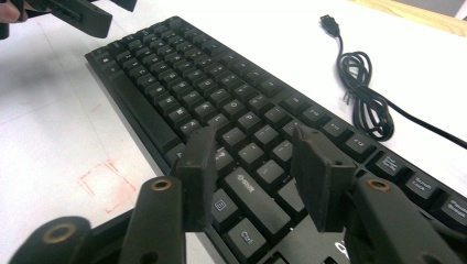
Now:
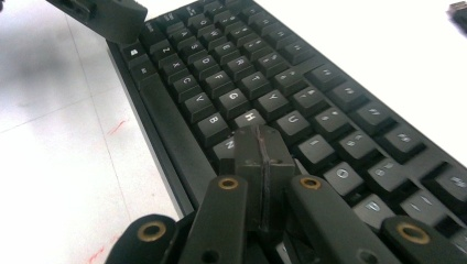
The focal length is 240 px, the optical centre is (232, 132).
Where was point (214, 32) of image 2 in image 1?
[161, 43]
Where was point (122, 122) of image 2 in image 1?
[99, 105]
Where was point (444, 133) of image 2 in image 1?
[309, 87]
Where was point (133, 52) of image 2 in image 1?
[105, 60]
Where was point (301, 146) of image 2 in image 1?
[211, 95]
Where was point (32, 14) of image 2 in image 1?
[25, 47]
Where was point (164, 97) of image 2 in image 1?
[127, 82]
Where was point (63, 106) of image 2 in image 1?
[55, 100]
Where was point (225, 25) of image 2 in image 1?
[168, 39]
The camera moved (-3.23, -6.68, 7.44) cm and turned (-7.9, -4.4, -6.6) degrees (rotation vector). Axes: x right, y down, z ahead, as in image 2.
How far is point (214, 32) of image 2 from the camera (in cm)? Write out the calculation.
Same point in image 1: (161, 43)
Lens distortion: small
With the camera's turn undone = (161, 43) rotated by (7.9, 4.4, 6.6) degrees = (190, -2)
Shift in y = -2 - 32 = -34 px
Pixels from centre = -2 - 132 = -134 px
Depth = (focal length · move down - pixels from centre · move ahead) / shift = (240 · (-6.68) - (-134) · 7.44) / (-34) = (-1603.2 - (-996.96)) / (-34) = -606.24 / (-34) = 17.8 cm
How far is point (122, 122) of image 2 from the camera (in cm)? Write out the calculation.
Same point in image 1: (99, 105)
Lens distortion: small
With the camera's turn undone = (99, 105) rotated by (7.9, 4.4, 6.6) degrees = (124, 58)
Shift in y = 58 - 122 = -64 px
Pixels from centre = 58 - 132 = -74 px
Depth = (focal length · move down - pixels from centre · move ahead) / shift = (240 · (-6.68) - (-74) · 7.44) / (-64) = (-1603.2 - (-550.56)) / (-64) = -1052.64 / (-64) = 16.4 cm
